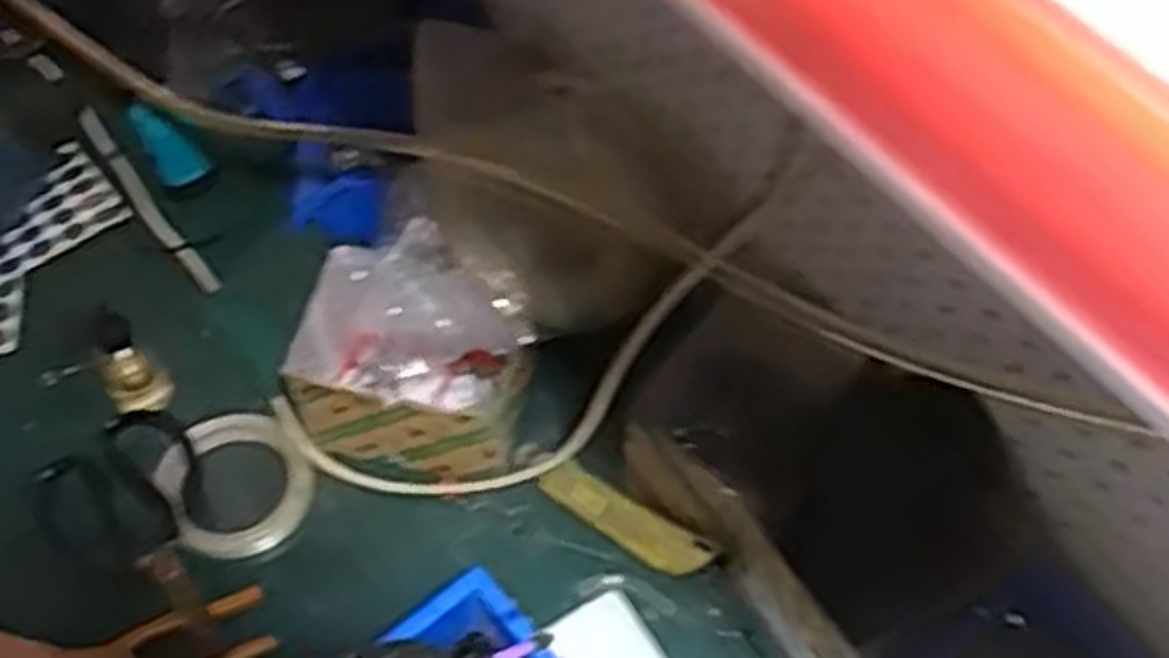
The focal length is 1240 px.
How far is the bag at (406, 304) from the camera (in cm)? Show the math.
Endpoints: (325, 260), (531, 341)
Physical size ≈ 14.3 cm
Size in the image = √((531 − 325)² + (341 − 260)²) = 221 px
Distance = focal length × physical size ÷ size in the image = 1240 × 14.3 ÷ 221 = 80.2 cm
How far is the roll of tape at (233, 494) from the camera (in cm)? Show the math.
Endpoints: (151, 481), (315, 481)
Physical size ≈ 10.9 cm
Size in the image = 315 − 151 = 164 px
Distance = focal length × physical size ÷ size in the image = 1240 × 10.9 ÷ 164 = 82.4 cm
